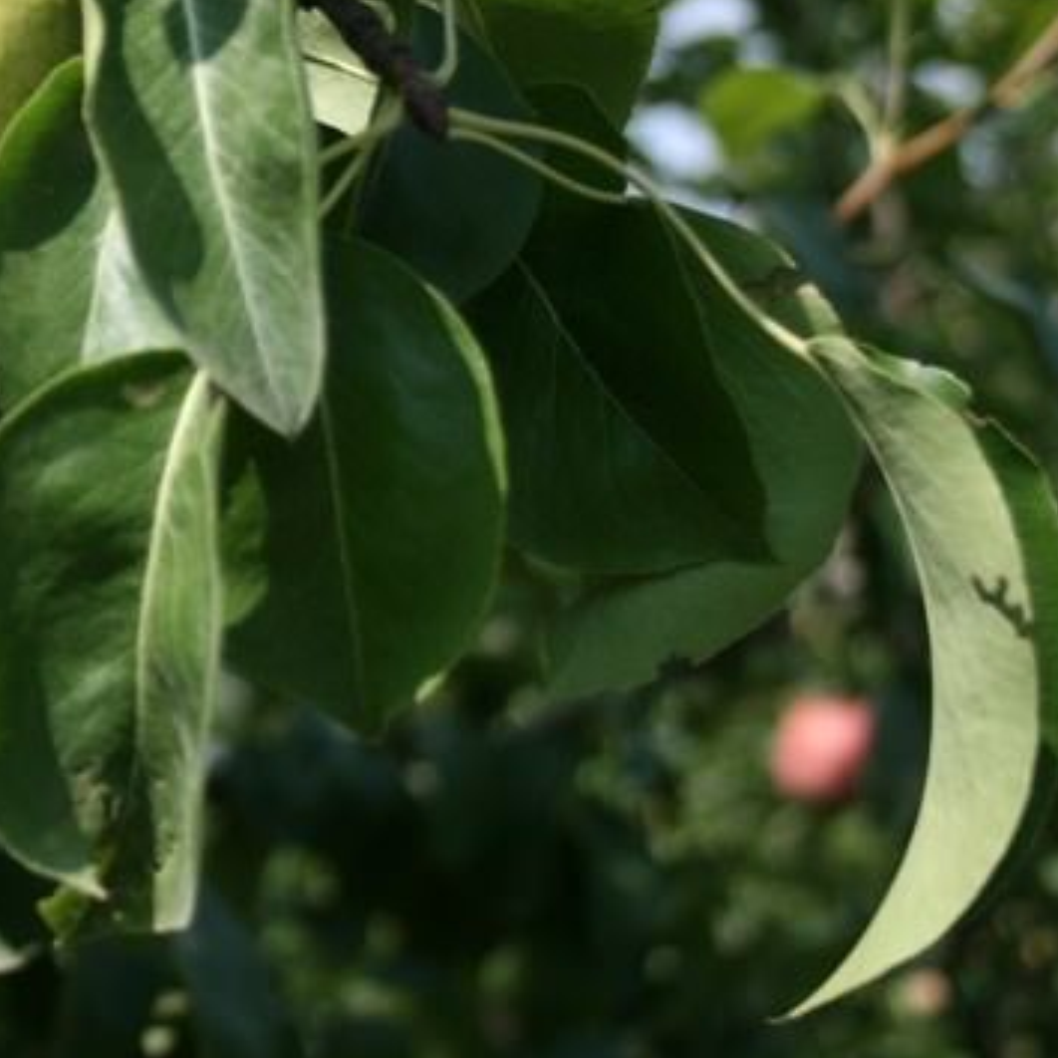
Prompt: the depth at the sunlit leaf at <97, 632> in metres?
Response: 0.654 m

Prompt: Tell me the distance from the viewpoint to the green leaf at <969, 644>. (Unit: metres)
Response: 0.697 m

Prompt: How much distance lies between the green leaf at <969, 644> and the sunlit leaf at <97, 632>, point to point in metres?
Response: 0.130 m

Prompt: Distance, pixel <282, 210> to pixel <106, 527> in metres?
Response: 0.047 m

Prompt: From where this photo was taken, how far away is pixel <282, 210> in metres?
Response: 0.634 m

